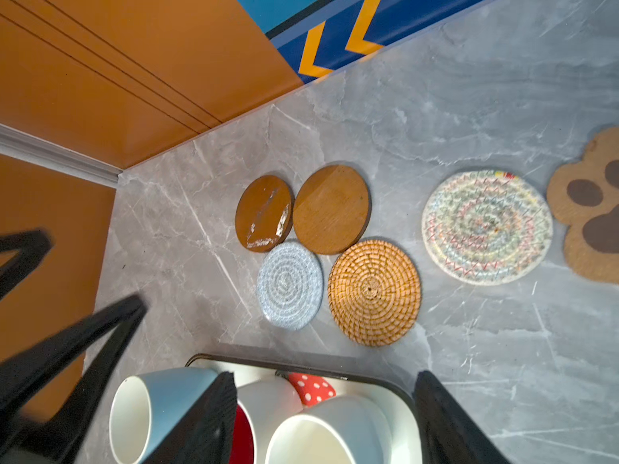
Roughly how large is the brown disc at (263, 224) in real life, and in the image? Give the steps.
True size ≈ 10.9 cm
Edge pixels: (262, 251), (265, 175)
Size in pixels = √((265 - 262)² + (251 - 175)²) = 76 px
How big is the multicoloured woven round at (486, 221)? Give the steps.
True size ≈ 10.2 cm
Edge pixels: (481, 171), (493, 284)
Size in pixels = √((493 - 481)² + (284 - 171)²) = 114 px
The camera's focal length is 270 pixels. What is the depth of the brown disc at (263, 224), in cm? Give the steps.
Distance from the camera = focal length · true size / size in pixels = 270 · 10.9 / 76 = 38.7 cm
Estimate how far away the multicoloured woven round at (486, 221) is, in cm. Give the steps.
Distance from the camera = focal length · true size / size in pixels = 270 · 10.2 / 114 = 24.2 cm
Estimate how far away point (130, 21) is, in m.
0.352
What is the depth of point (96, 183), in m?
0.707
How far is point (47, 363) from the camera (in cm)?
11.2
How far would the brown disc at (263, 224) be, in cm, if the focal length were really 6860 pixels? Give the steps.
Distance from the camera = focal length · true size / size in pixels = 6860 · 10.9 / 76 = 983.9 cm
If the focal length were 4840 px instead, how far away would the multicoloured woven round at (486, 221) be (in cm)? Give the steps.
Distance from the camera = focal length · true size / size in pixels = 4840 · 10.2 / 114 = 433.1 cm
